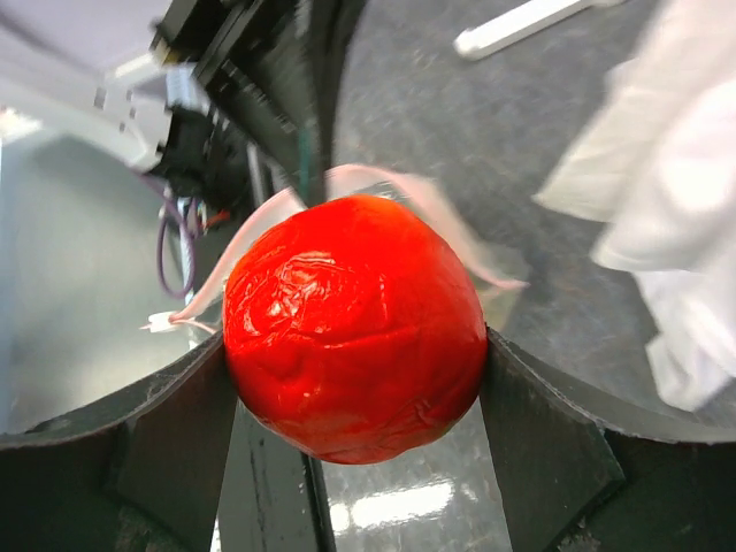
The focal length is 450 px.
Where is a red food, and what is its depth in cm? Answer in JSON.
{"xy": [357, 344], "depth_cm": 10.5}
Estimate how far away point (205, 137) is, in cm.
49.2
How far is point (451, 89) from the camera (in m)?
0.555
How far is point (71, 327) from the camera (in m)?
0.634
